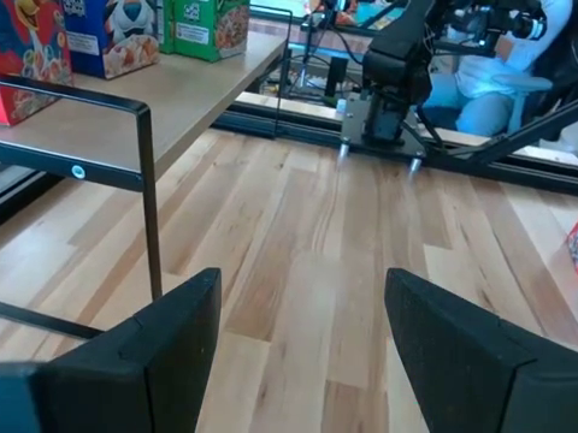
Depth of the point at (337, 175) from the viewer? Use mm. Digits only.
537

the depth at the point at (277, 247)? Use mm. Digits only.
392

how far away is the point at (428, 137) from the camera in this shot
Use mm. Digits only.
611

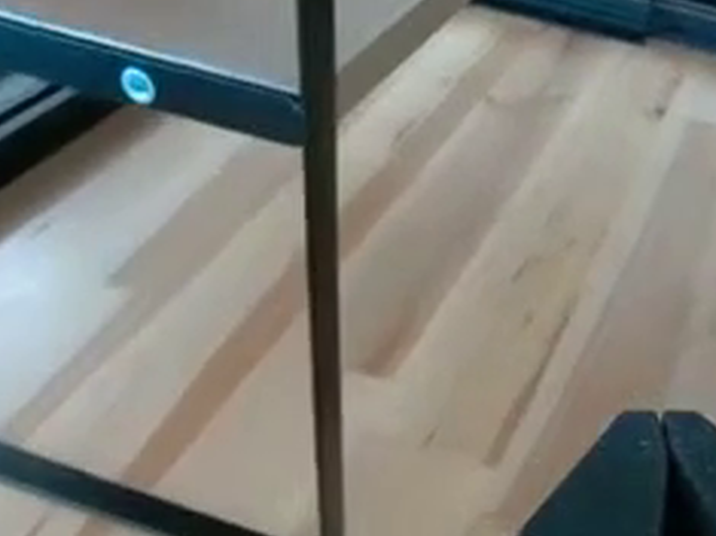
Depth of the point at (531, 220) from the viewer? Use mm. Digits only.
420

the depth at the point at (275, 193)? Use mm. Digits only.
433

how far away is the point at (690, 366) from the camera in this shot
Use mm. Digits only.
343

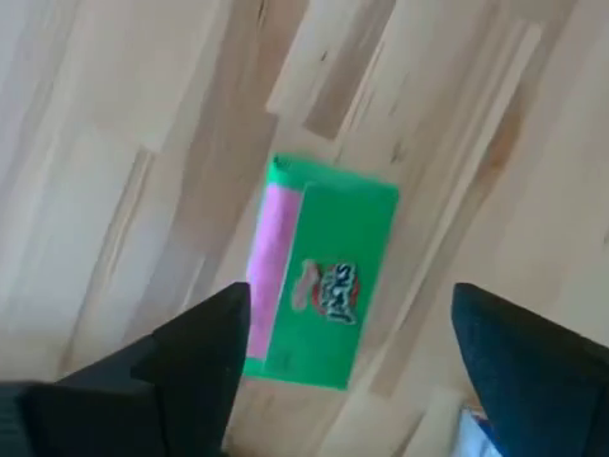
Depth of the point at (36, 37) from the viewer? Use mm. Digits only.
224

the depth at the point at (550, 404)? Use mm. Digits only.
67

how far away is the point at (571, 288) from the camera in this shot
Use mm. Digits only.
272

